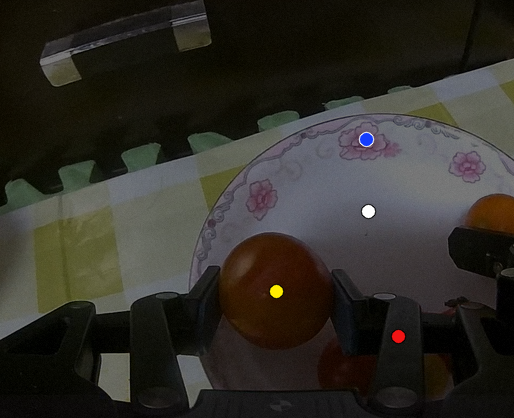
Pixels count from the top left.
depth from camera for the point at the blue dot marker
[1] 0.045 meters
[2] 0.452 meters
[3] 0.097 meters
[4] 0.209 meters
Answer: [4]
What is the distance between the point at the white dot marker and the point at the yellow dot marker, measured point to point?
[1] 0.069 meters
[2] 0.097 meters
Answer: [2]
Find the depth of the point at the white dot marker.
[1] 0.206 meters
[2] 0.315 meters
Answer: [1]
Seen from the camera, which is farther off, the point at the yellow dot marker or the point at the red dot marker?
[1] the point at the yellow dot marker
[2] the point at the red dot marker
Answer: [1]
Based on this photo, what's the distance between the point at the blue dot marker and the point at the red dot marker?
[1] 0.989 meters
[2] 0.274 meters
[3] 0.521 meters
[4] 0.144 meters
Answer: [4]
